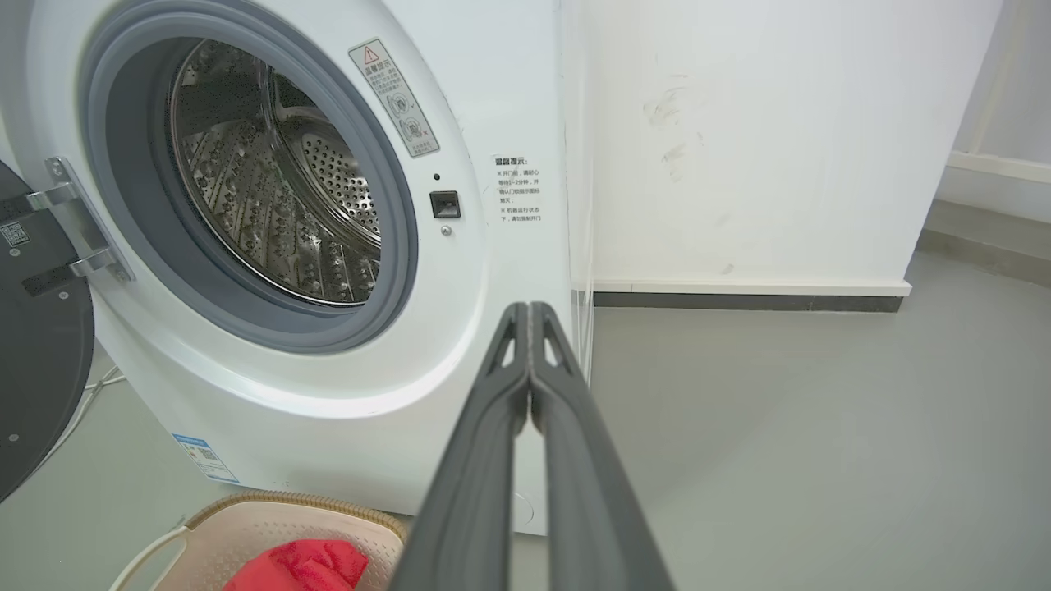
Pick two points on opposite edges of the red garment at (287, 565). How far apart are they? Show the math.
Real size ≈ 13.7 cm
Edges: (244, 565), (366, 565)
Size in the image = 366 - 244 = 122 px
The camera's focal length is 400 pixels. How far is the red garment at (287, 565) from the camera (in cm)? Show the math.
Depth = focal length · real size / size in the image = 400 · 13.7 / 122 = 44.9 cm
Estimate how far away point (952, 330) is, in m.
0.817
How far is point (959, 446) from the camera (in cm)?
59.9
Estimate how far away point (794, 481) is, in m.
0.590
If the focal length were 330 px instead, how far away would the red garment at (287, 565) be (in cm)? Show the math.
Depth = focal length · real size / size in the image = 330 · 13.7 / 122 = 37.1 cm
